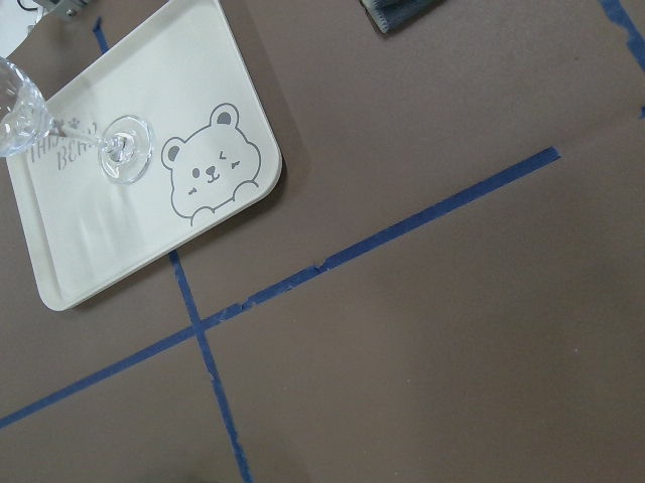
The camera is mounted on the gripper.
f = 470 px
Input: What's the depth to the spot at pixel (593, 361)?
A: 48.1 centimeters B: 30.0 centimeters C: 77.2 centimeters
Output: B
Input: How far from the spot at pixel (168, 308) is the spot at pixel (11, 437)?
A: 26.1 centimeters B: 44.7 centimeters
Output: A
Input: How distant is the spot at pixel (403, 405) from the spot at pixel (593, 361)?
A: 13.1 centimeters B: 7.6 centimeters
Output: A
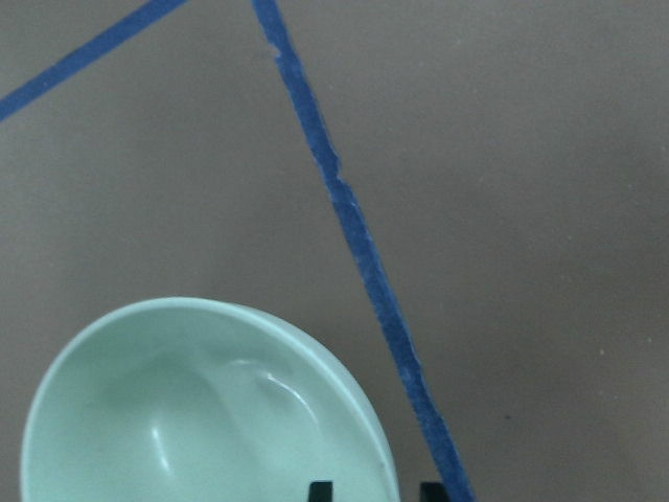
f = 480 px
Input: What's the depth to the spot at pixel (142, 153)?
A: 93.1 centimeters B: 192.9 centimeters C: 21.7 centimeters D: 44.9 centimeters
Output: C
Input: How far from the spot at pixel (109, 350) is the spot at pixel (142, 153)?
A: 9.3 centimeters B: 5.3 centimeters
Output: A
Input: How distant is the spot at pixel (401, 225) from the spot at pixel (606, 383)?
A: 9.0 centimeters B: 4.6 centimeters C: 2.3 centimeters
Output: A
